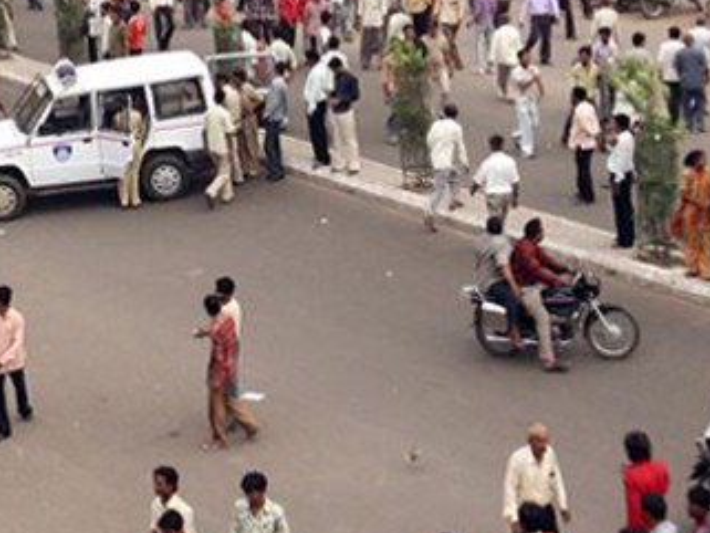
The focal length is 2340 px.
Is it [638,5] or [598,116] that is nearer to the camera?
[598,116]

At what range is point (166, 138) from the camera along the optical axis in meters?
24.6

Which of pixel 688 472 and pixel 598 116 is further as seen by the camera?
pixel 598 116

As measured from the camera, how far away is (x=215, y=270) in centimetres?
2240

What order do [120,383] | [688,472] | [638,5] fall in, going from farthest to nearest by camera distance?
1. [638,5]
2. [120,383]
3. [688,472]

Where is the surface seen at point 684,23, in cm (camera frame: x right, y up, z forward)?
(462, 341, 3278)

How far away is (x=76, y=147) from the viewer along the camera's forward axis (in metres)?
24.6

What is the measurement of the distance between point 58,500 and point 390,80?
384 inches

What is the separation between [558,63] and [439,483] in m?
15.5

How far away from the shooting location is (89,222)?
24.5 meters

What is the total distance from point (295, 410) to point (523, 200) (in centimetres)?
648

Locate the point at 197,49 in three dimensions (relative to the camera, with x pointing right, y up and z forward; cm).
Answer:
(-226, 312, 3370)

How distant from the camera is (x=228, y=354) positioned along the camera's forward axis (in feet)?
56.7

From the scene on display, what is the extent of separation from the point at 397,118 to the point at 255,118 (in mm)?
1653

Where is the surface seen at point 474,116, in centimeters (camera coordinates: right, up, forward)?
(144, 182, 2830)

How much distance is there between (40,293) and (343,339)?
345cm

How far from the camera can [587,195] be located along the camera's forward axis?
939 inches

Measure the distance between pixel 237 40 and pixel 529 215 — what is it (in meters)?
5.50

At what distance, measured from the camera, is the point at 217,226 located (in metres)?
23.9

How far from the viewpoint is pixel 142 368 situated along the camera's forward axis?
64.5ft

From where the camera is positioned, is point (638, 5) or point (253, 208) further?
point (638, 5)

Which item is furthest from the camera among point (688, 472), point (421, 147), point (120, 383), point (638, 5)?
point (638, 5)

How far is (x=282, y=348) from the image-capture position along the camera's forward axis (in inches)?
783
